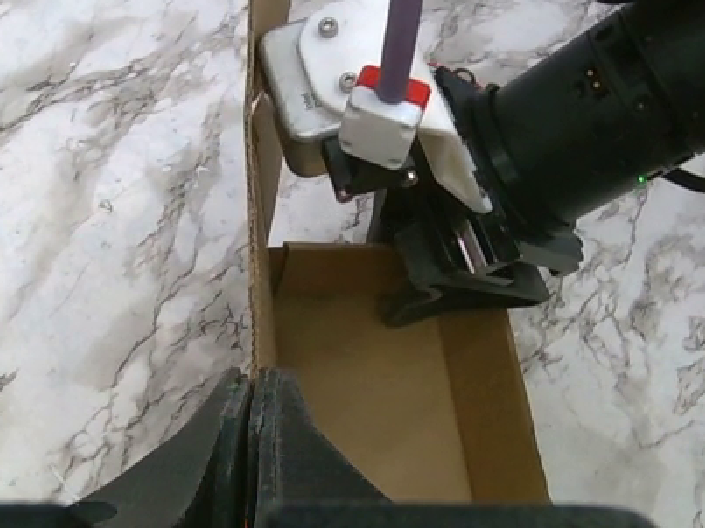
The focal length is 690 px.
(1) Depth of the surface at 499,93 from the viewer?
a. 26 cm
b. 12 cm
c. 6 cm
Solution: a. 26 cm
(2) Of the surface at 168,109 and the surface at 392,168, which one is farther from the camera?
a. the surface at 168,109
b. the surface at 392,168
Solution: a. the surface at 168,109
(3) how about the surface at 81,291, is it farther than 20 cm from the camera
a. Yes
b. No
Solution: a. Yes
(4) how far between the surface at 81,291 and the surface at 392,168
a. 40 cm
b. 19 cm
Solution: b. 19 cm
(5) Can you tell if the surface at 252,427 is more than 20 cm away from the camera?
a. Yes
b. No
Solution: b. No
